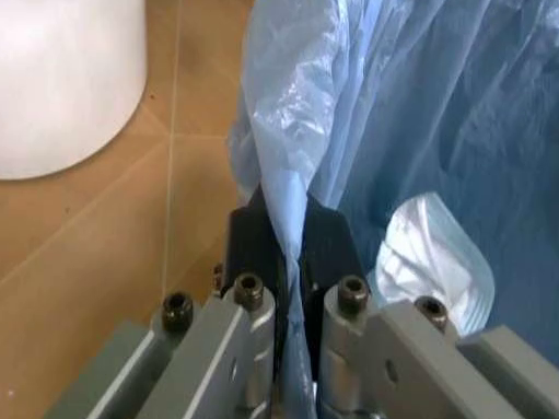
Let me know the depth of the surface at (200, 92). A rough figure will do. 58 centimeters
Let me know the depth of the surface at (70, 72). A rough figure will do. 38 centimeters
Let me know the depth of the surface at (536, 304). A rough figure will do. 22 centimeters
Let me know the depth of the surface at (23, 236). A rough figure will do. 41 centimeters
Let me know the depth of the surface at (304, 26). A rough figure will do. 11 centimeters
Let me know the depth of the surface at (554, 220). A rough figure will do. 20 centimeters
